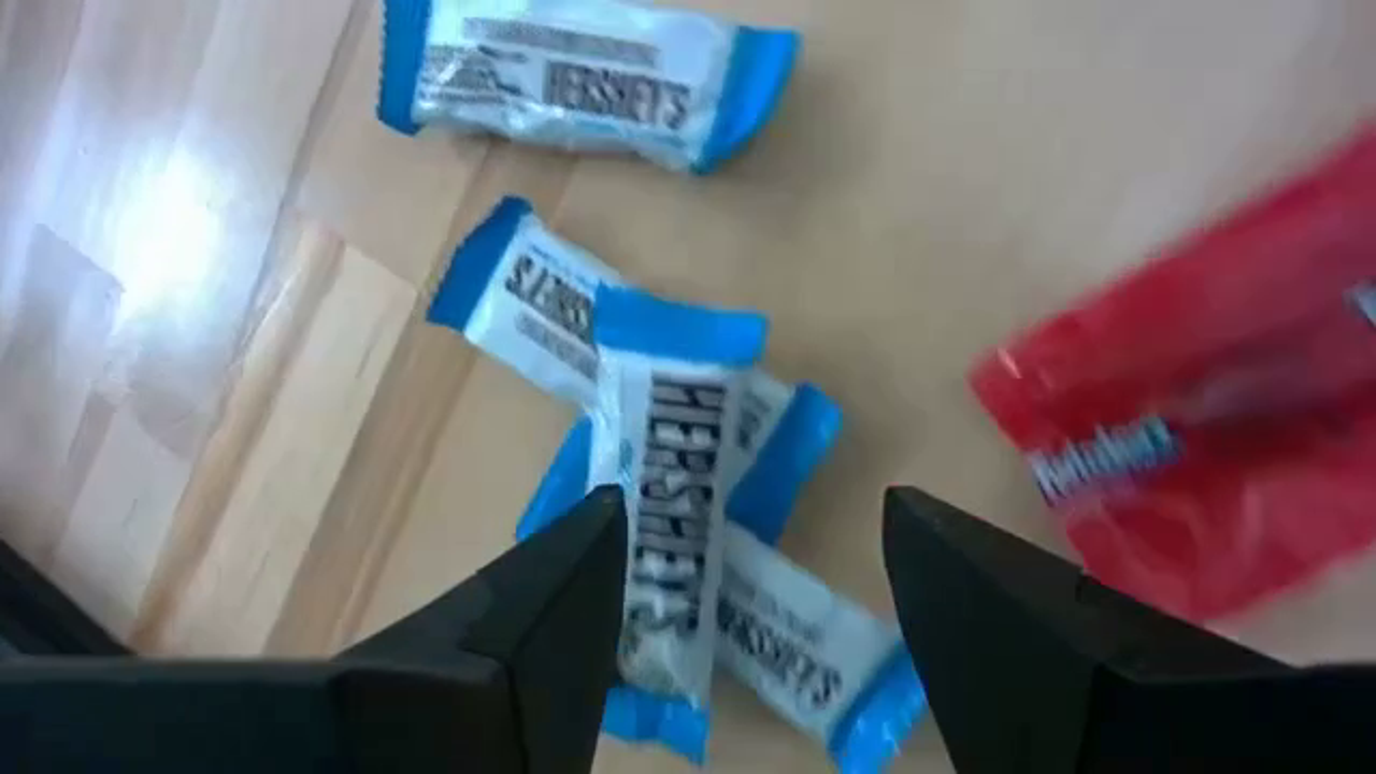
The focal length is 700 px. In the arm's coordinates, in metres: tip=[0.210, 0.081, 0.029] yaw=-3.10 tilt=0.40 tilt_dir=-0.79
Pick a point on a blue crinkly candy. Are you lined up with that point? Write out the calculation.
Blue crinkly candy: pixel (652, 82)
Going straight down, the gripper lands at: (789, 478)
Error right in the picture: about -0.026 m
Error up in the picture: about 0.078 m
Picture right, in the arm's axes = (cos(yaw), sin(yaw)) = (cos(-3.10), sin(-3.10)) = (-0.999, -0.042)
Picture up, in the arm's axes = (-sin(yaw), cos(yaw)) = (0.042, -0.999)
Move = error right * picture right + error up * picture up = -0.026 * (-0.999, -0.042) + 0.078 * (0.042, -0.999) = (0.029, -0.077) m
Target = tip + move = (0.210, 0.081) + (0.029, -0.077) = (0.239, 0.004) m
Length of the move = sqrt(0.029^2 + (-0.077)^2) = 0.082 m
Lined up (within 0.02 m)? 0.082 >= 0.02, so no
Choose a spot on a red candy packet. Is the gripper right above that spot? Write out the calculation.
Red candy packet: pixel (1177, 398)
Going straight down, the gripper lands at: (789, 478)
Error right in the picture: about 0.069 m
Error up in the picture: about 0.016 m
Picture right, in the arm's axes = (cos(yaw), sin(yaw)) = (cos(-3.10), sin(-3.10)) = (-0.999, -0.042)
Picture up, in the arm's axes = (-sin(yaw), cos(yaw)) = (0.042, -0.999)
Move = error right * picture right + error up * picture up = 0.069 * (-0.999, -0.042) + 0.016 * (0.042, -0.999) = (-0.068, -0.019) m
Target = tip + move = (0.210, 0.081) + (-0.068, -0.019) = (0.142, 0.062) m
Length of the move = sqrt((-0.068)^2 + (-0.019)^2) = 0.071 m
Lined up (within 0.02 m)? 0.071 >= 0.02, so no
